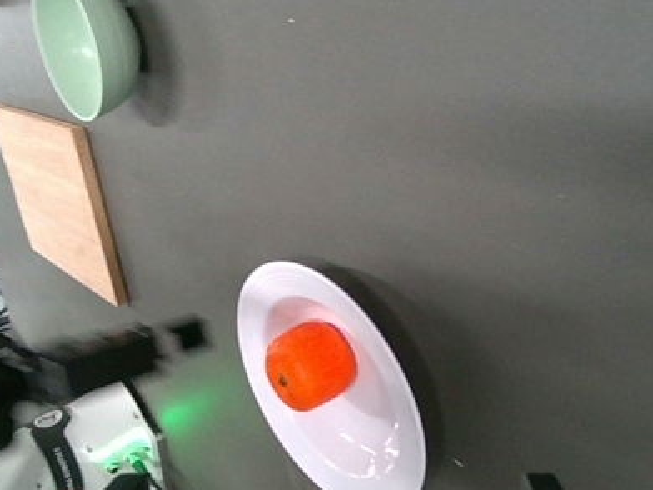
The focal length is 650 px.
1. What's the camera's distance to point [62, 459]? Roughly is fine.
~36 inches
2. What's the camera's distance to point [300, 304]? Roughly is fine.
~20 inches
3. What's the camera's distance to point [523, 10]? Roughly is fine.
~12 inches
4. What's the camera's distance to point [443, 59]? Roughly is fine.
~14 inches
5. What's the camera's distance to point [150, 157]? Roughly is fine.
~27 inches
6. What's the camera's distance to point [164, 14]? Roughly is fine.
~22 inches
